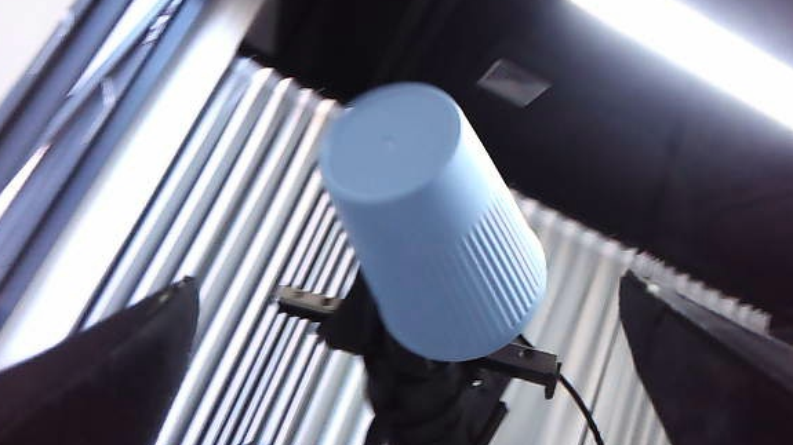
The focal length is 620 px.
| the pale blue cup near 450,255 range from camera | 9.7in |
| fingertip-to-pale blue cup near 450,255 lateral offset | 0.6in to the right |
